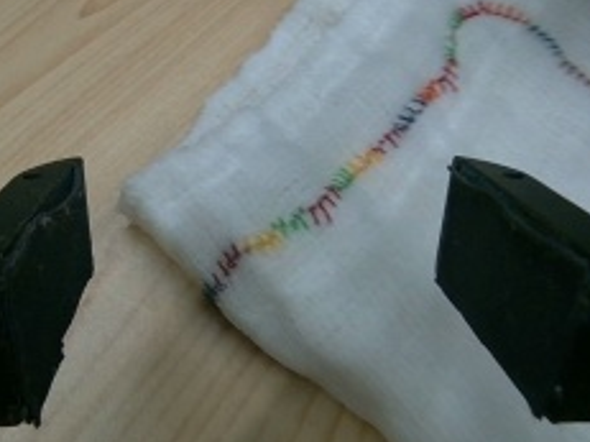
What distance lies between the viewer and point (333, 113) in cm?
14.0

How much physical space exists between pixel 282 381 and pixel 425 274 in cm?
3.9

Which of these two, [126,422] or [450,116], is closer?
[126,422]

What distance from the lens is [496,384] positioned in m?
0.112

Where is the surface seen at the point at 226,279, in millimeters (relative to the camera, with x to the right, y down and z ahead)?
(-15, 12, 116)

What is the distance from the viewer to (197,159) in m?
0.123

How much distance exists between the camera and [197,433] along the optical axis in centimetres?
11.7

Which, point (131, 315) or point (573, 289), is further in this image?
point (131, 315)

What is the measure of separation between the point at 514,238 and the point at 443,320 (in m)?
0.038

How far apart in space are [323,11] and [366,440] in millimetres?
119

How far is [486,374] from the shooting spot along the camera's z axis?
0.370ft

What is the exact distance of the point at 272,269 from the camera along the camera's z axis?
11.4 cm

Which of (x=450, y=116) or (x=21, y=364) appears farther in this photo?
(x=450, y=116)

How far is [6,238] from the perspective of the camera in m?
0.071

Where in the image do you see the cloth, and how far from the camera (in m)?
(478, 144), 0.142 m

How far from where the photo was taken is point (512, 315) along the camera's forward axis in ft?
0.280

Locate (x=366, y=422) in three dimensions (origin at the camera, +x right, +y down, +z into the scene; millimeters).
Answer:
(15, 43, 121)
